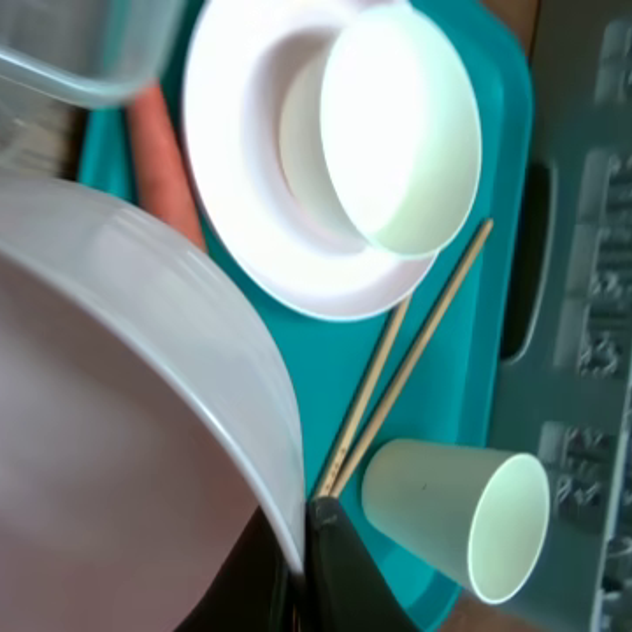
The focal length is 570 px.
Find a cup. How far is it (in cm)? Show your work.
Pixel: (453, 499)
Opposite edges: (386, 445), (540, 550)
Apparent size = √((540 − 386)² + (550 − 445)²) = 186 px
Real size ≈ 10.1 cm
Distance from the camera = focal length × real size ÷ apparent size = 570 × 10.1 ÷ 186 = 31.0 cm
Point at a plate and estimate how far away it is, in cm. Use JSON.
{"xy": [329, 274], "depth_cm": 30.8}
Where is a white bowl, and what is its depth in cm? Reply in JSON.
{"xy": [380, 114], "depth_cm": 32.3}
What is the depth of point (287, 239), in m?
0.290
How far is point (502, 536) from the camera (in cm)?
32.4
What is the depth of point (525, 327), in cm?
40.1
